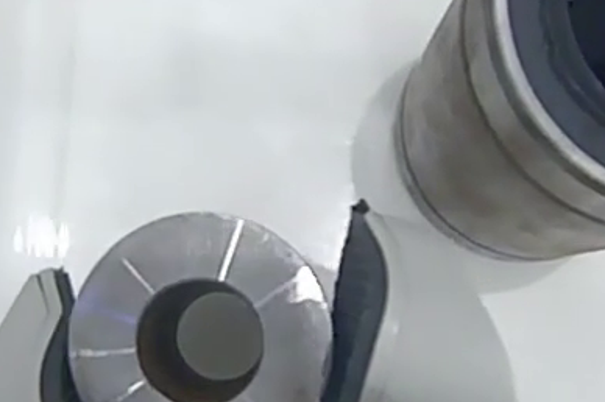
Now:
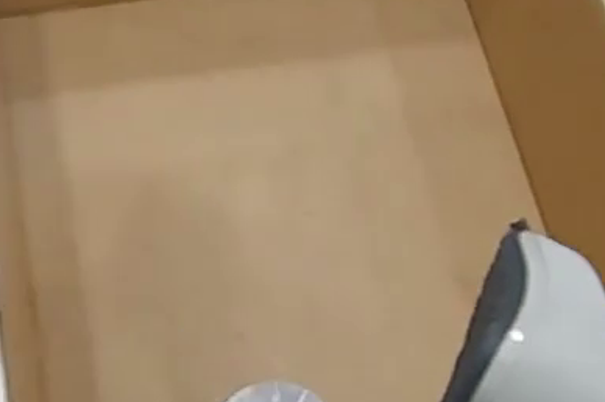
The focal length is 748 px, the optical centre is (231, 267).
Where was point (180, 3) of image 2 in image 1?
out of view
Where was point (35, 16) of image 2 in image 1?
out of view
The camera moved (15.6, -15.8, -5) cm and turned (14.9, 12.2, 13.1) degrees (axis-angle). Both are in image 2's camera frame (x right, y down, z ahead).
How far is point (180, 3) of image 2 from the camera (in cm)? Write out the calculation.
Match in image 1: out of view, so can't triangulate
Depth by eye ~ 30.9 cm
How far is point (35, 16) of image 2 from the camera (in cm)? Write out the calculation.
Match in image 1: out of view, so can't triangulate
Depth by eye ~ 30.2 cm
